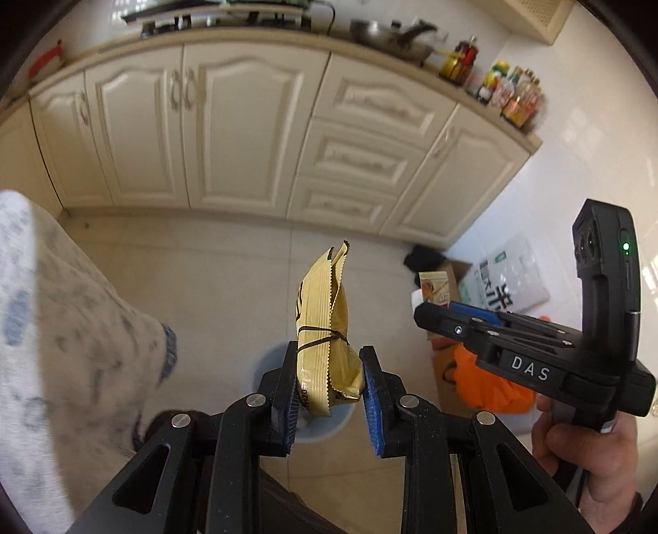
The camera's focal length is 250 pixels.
**Question:** Which of the spot at pixel (513,364) and the spot at pixel (294,270) is the camera farther from?
**Answer:** The spot at pixel (294,270) is further.

**Question:** Which of the spot at pixel (272,162) and the spot at pixel (313,407) is the camera farther from?
**Answer:** The spot at pixel (272,162) is further.

**Question:** Which of the spot at pixel (213,281) and the spot at pixel (455,146) is the camera farther from?
**Answer:** The spot at pixel (213,281) is further.

**Question:** What is the depth value of the spot at pixel (537,198)?
**Answer:** Somewhere near 0.722m.

**Question:** If you stretched a string from the spot at pixel (313,407) straight to the spot at pixel (294,270), how long would it be?
**Answer:** I'd say 0.948m.

